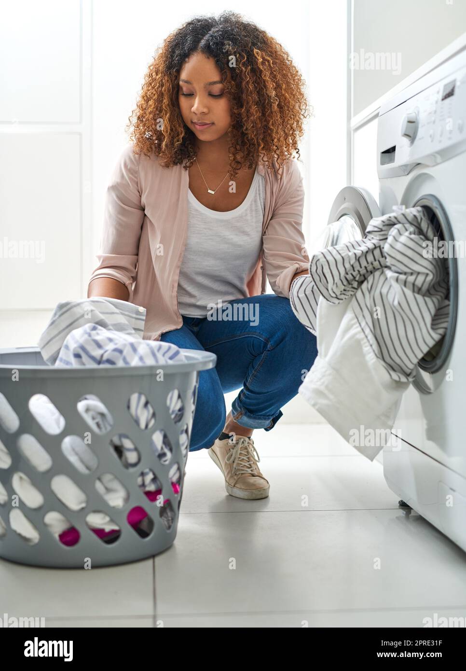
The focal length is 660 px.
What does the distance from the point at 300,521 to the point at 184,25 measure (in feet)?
3.44

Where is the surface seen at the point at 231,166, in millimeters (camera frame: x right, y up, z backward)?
(-4, 366, -1425)

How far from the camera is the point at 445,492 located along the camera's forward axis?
1.03 m

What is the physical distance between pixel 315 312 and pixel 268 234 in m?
0.32

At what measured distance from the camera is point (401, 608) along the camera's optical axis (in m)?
0.86

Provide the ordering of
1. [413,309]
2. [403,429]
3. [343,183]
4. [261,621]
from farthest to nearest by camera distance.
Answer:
[343,183] → [403,429] → [413,309] → [261,621]

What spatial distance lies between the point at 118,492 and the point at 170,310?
53cm

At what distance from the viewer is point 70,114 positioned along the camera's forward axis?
7.04 ft

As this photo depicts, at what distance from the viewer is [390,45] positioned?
6.42ft

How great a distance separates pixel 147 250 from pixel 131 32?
1134 millimetres

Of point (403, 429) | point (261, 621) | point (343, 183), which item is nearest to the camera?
point (261, 621)

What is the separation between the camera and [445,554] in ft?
3.47

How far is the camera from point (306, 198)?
2.30 meters

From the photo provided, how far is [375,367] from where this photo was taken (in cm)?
100

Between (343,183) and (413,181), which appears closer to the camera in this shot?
(413,181)

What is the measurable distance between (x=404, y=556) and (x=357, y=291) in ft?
1.41

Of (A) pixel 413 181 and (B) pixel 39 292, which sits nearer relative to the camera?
(A) pixel 413 181

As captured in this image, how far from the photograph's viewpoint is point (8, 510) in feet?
3.16

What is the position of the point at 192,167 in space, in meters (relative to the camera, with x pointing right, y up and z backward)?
(-0.09, 0.37, -1.43)

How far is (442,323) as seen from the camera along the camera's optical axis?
1.01 metres

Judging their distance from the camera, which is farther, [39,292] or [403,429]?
[39,292]

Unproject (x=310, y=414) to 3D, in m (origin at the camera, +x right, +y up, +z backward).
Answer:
(0.28, -0.28, -2.34)

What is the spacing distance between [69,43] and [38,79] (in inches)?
6.1
